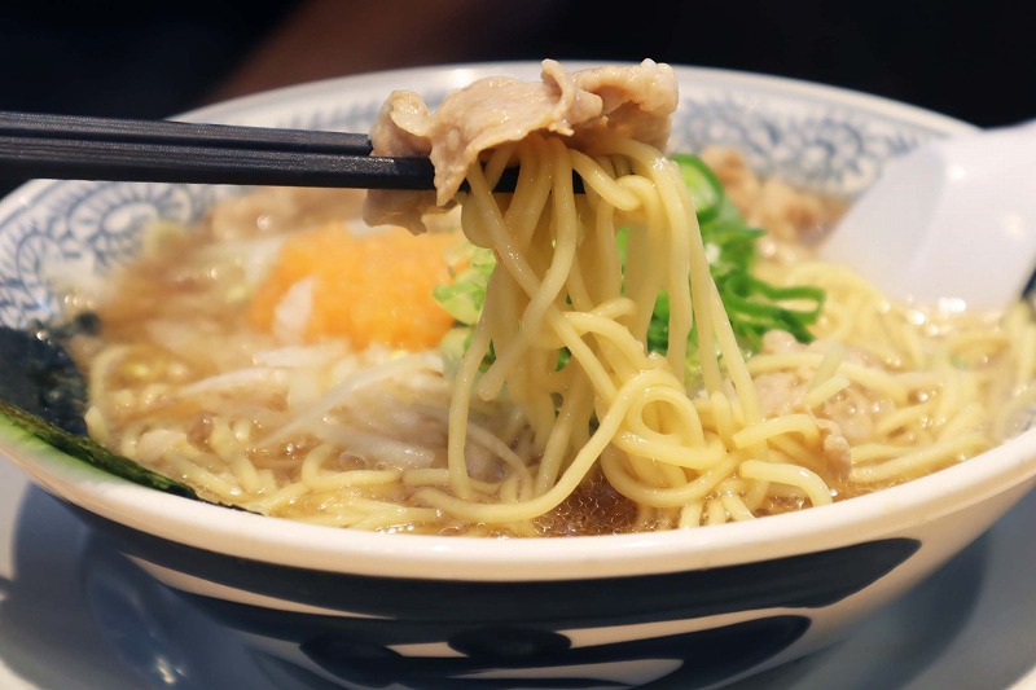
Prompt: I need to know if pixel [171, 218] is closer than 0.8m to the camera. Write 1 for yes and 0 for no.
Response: 1

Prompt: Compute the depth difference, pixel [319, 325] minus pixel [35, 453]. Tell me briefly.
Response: Roughly 0.092m farther from the camera.

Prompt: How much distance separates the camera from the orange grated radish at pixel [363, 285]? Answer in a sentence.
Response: I'd say 0.304m.

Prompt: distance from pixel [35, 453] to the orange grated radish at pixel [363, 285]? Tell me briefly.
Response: approx 0.105m

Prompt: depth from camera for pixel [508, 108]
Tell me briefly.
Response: Estimated at 0.218m.

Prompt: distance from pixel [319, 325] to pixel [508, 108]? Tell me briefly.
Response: 0.099m or so.

